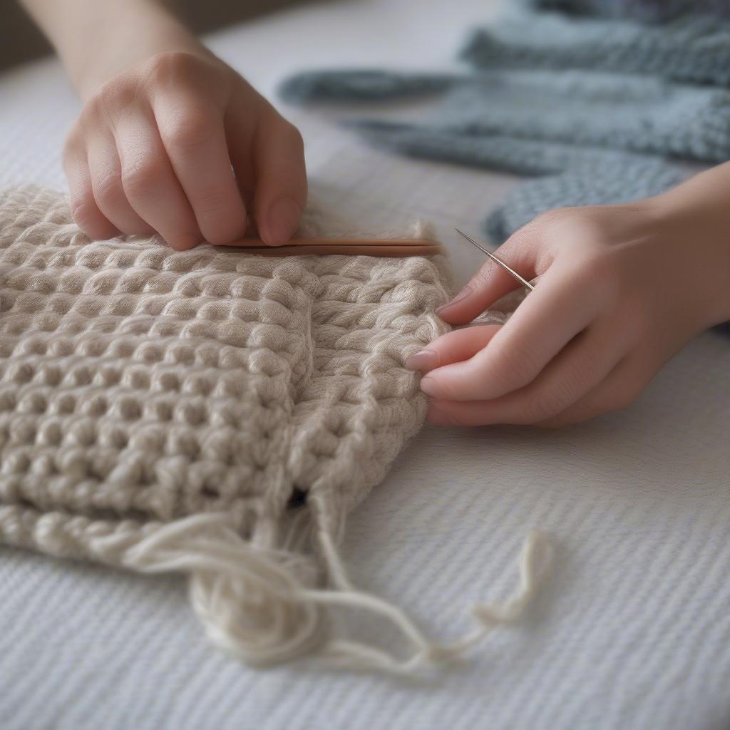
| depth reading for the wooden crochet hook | 48.2 cm |
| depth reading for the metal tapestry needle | 47.0 cm |
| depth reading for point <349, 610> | 39.2 cm |
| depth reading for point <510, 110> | 63.4 cm |
